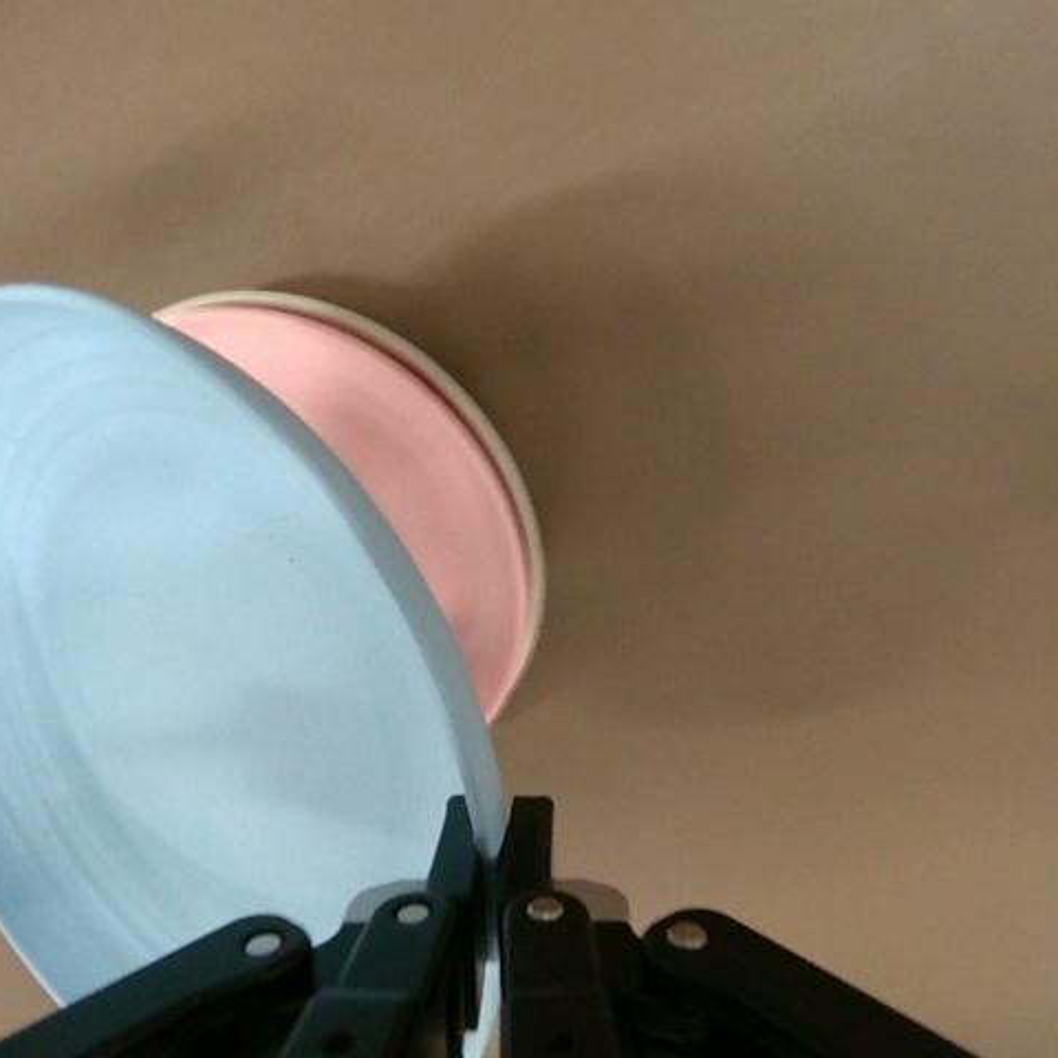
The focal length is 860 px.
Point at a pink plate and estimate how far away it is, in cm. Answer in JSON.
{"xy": [411, 435], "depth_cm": 28.4}
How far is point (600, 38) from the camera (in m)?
0.264
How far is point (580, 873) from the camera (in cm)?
39.6
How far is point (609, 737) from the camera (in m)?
0.366
